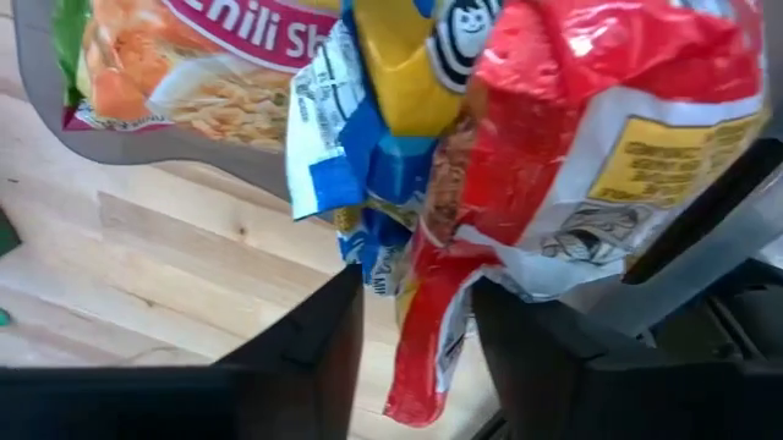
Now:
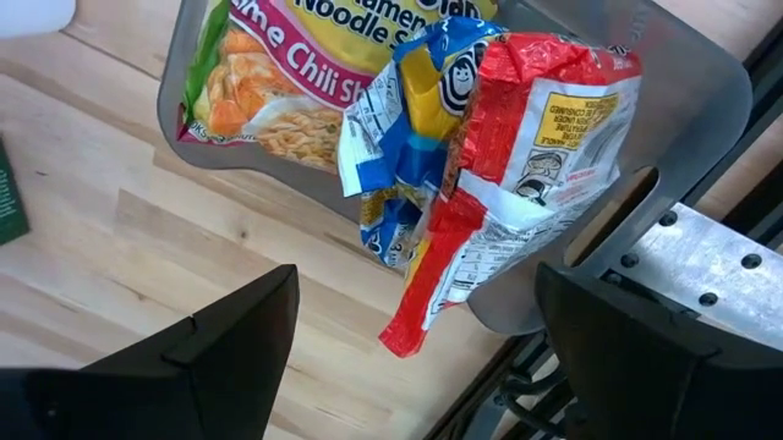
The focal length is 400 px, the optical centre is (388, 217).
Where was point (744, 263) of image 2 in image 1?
out of view
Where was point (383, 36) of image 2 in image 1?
out of view
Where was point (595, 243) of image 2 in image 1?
hidden
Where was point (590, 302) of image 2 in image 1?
on the gripper
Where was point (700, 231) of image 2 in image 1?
out of view
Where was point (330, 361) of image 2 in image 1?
hidden
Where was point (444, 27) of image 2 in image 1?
out of view
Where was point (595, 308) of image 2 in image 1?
on the gripper
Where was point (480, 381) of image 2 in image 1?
hidden
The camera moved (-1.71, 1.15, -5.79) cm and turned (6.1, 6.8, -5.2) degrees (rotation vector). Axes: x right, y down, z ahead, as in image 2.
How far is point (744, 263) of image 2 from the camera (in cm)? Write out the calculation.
Same point in image 1: out of view, so can't triangulate
Depth by eye: about 23.0 cm
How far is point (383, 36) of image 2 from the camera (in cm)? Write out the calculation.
Same point in image 1: out of view, so can't triangulate
Depth by eye: about 15.8 cm
